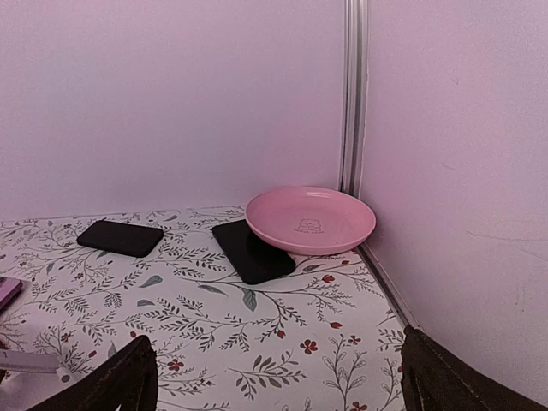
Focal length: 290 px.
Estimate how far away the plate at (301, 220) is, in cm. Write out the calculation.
Actual span: about 18.9 cm
Opposite edges: (247, 220), (375, 220)
Span in the image = 375 - 247 = 128 px
Distance from the camera = focal length * actual span / span in the image = 290 * 18.9 / 128 = 42.8 cm
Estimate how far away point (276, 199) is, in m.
0.495
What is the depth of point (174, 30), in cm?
38.9
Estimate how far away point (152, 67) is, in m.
0.409
